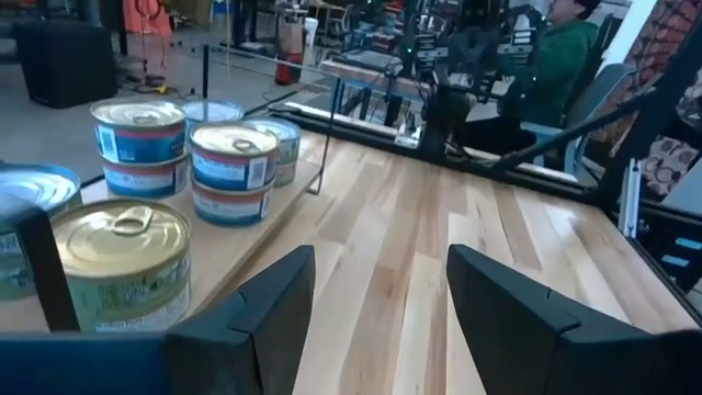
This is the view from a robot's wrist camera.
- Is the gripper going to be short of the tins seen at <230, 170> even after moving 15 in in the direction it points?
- no
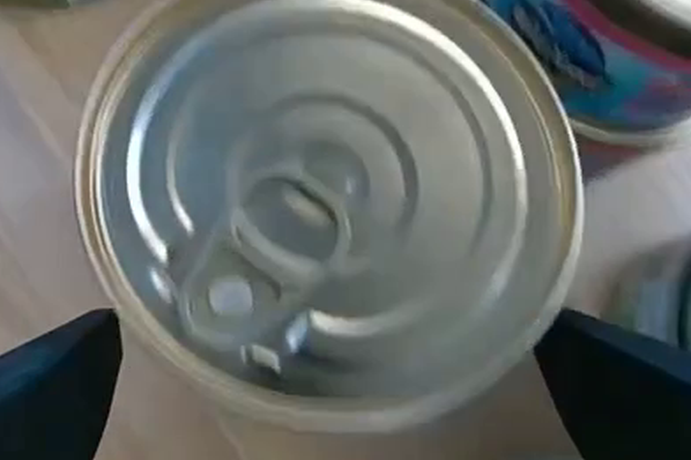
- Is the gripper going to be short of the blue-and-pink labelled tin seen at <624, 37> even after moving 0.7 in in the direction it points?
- yes
